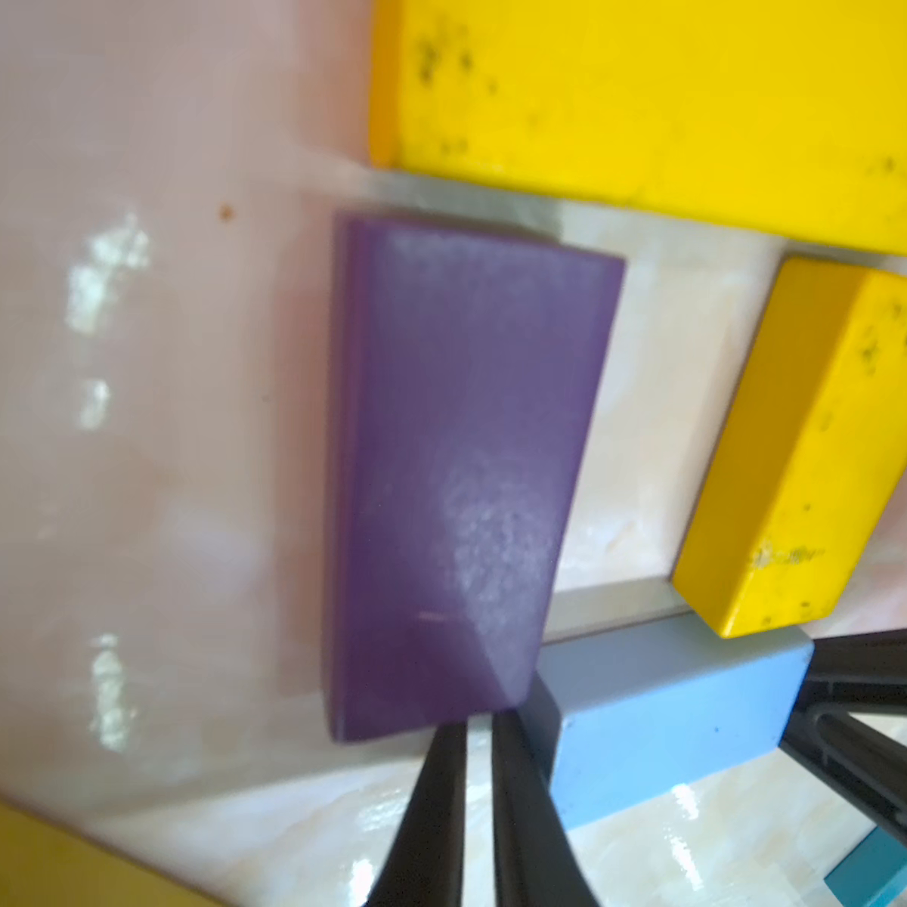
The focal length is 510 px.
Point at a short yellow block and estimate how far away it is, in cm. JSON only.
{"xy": [826, 441], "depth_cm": 7.7}
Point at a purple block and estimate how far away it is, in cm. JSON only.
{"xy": [450, 472], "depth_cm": 5.5}
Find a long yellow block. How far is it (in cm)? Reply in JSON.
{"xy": [731, 117], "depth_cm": 5.0}
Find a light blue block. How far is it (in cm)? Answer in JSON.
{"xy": [668, 708], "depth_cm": 8.7}
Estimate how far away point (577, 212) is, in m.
0.064
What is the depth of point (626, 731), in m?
0.084
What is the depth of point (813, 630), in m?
0.132
